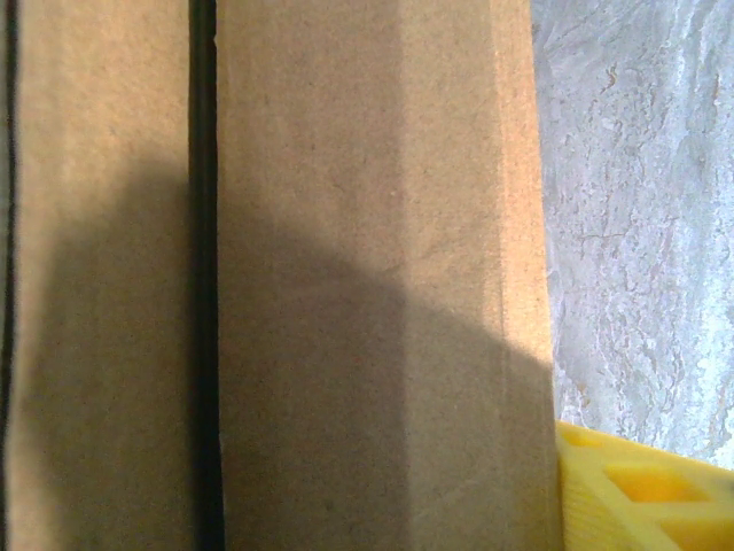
### in the cam frame, jaws up or down toward the brown paper box at pixel <385, 358>
That's a move up.

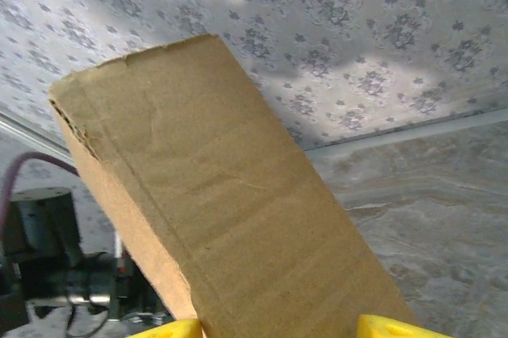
### in the cam frame, jaws up or down toward the brown paper box at pixel <218, 205>
That's a move up.

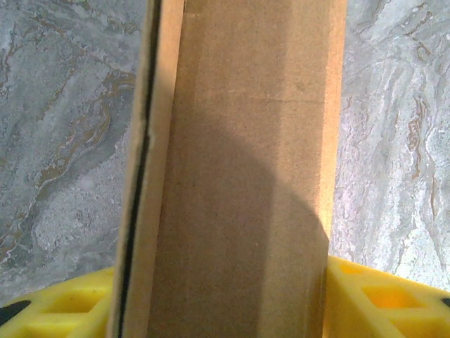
### in the cam frame, jaws up or down toward the brown paper box at pixel <230, 190>
That's a move up.

